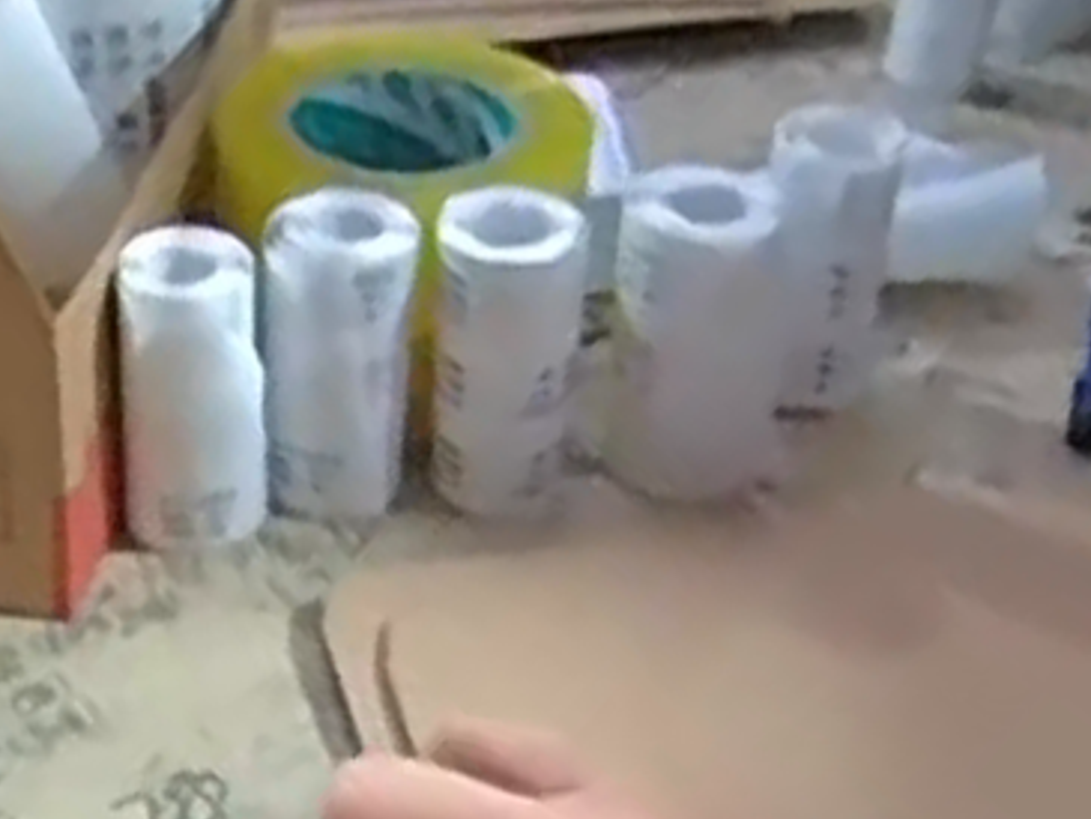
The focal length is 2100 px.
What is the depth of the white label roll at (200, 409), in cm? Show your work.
Edges: (185, 224), (198, 551)
Real span ≈ 9.8 cm
Apparent span = √((198 - 185)² + (551 - 224)²) = 327 px
Depth = focal length × real span / apparent span = 2100 × 9.8 / 327 = 62.9 cm
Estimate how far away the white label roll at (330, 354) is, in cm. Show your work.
Edges: (345, 187), (326, 523)
Real span ≈ 10.3 cm
Apparent span = √((345 - 326)² + (523 - 187)²) = 337 px
Depth = focal length × real span / apparent span = 2100 × 10.3 / 337 = 64.2 cm
